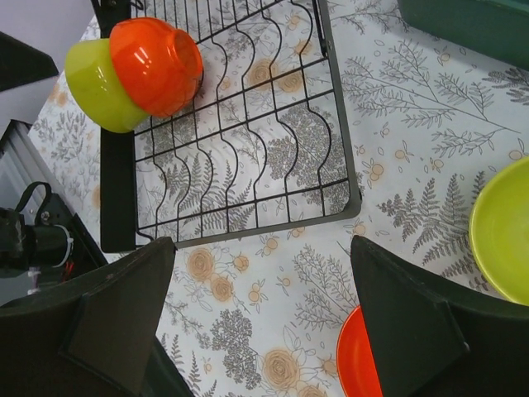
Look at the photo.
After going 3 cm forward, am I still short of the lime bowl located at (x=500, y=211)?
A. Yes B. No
A
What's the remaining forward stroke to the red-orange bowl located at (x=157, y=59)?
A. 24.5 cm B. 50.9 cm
A
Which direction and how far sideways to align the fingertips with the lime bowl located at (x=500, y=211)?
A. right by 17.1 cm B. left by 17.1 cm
A
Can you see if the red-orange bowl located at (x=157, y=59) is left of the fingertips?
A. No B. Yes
B
